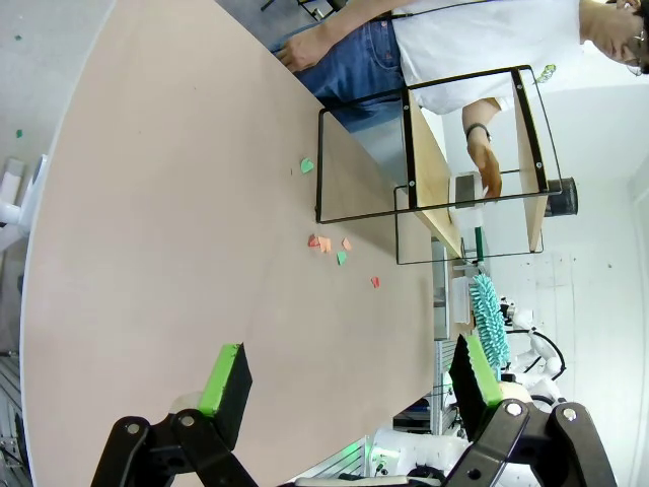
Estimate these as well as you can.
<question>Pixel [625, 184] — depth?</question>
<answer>approximately 267.9 centimetres</answer>
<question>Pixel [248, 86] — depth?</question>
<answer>approximately 44.2 centimetres</answer>
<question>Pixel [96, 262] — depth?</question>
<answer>approximately 25.1 centimetres</answer>
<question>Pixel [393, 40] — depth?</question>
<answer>approximately 66.2 centimetres</answer>
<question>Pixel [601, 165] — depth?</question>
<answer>approximately 251.1 centimetres</answer>
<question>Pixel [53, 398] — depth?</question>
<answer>approximately 19.9 centimetres</answer>
